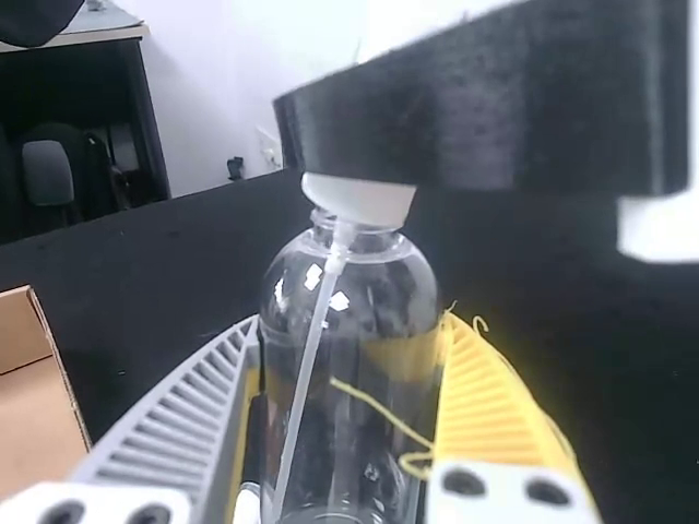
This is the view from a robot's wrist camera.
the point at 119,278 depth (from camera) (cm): 43.5
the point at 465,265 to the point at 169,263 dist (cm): 27.0
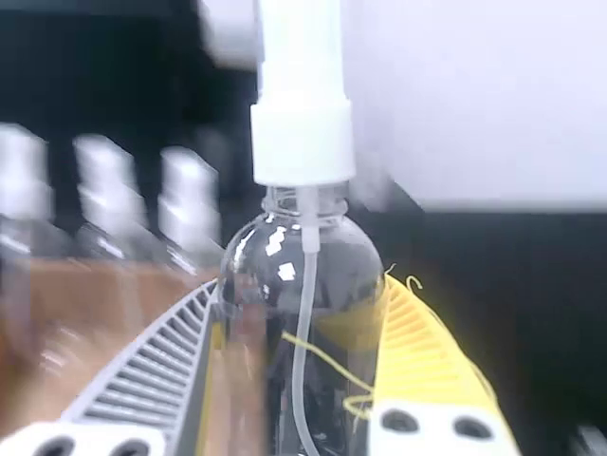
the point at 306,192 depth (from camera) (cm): 10.0
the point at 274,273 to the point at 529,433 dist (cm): 28.3
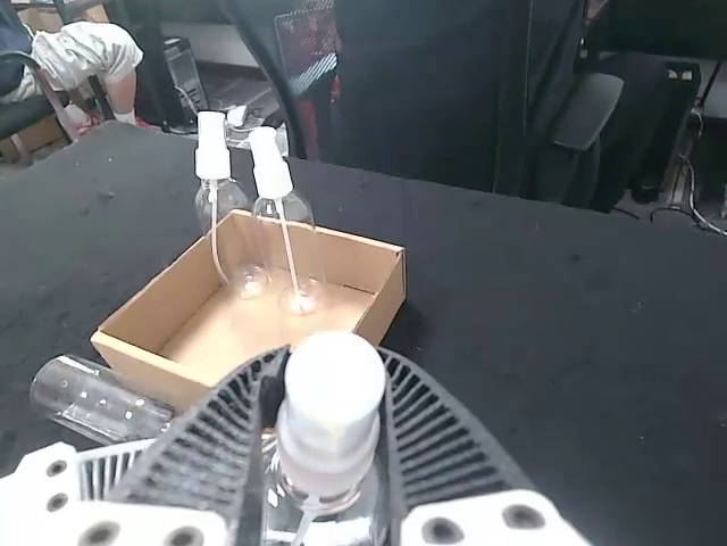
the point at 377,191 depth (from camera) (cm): 47.6
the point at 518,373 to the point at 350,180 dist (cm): 25.3
